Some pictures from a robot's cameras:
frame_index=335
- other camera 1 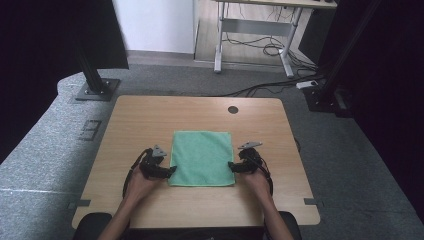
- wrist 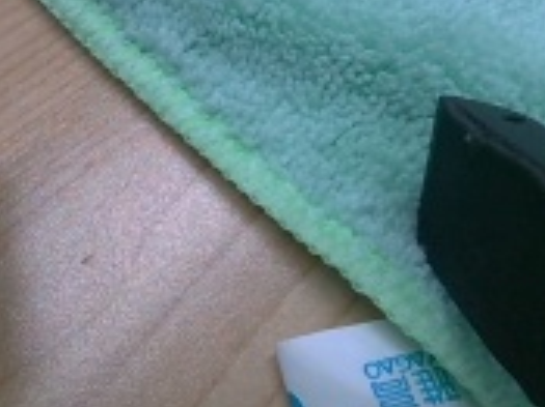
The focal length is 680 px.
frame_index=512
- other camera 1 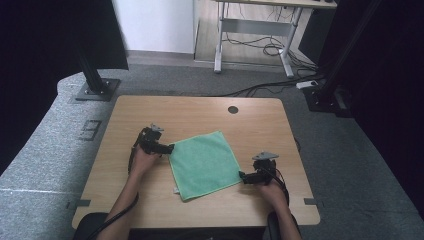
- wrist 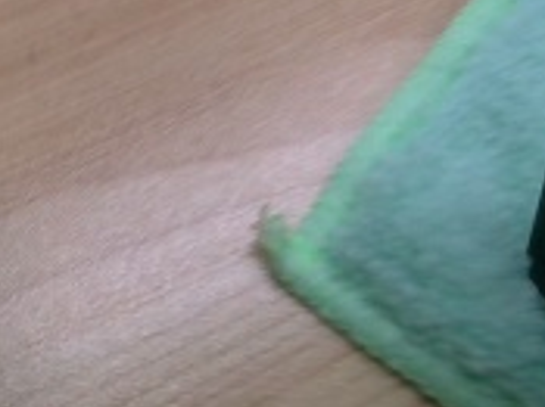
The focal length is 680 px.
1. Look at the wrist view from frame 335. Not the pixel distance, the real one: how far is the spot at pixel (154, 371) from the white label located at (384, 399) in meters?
about 0.033 metres
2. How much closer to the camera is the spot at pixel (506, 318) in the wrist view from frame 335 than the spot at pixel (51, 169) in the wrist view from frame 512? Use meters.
0.023 metres
